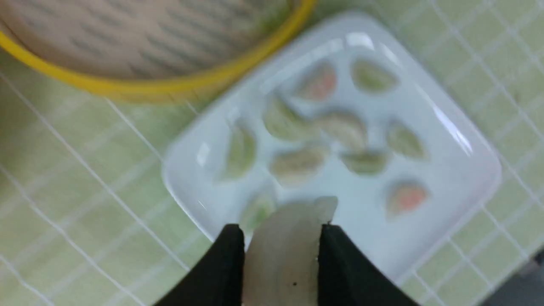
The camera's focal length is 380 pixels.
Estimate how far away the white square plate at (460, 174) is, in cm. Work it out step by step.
Actual size ≈ 22.3 cm
Opposite edges: (246, 77), (418, 263)
Size in pixels = √((418 − 246)² + (263 − 77)²) = 253 px
Depth = focal length × actual size / size in pixels = 380 × 22.3 / 253 = 33.5 cm
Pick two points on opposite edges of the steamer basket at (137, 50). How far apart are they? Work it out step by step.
Actual size ≈ 18.0 cm
Opposite edges: (7, 51), (273, 51)
Size in pixels = 273 − 7 = 266 px
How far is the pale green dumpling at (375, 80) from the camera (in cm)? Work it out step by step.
Actual size ≈ 4.2 cm
Opposite edges: (351, 68), (391, 88)
Size in pixels = √((391 − 351)² + (88 − 68)²) = 45 px
Depth = focal length × actual size / size in pixels = 380 × 4.2 / 45 = 35.5 cm
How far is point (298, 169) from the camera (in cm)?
31.8
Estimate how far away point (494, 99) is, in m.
0.37
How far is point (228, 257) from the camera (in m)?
0.09
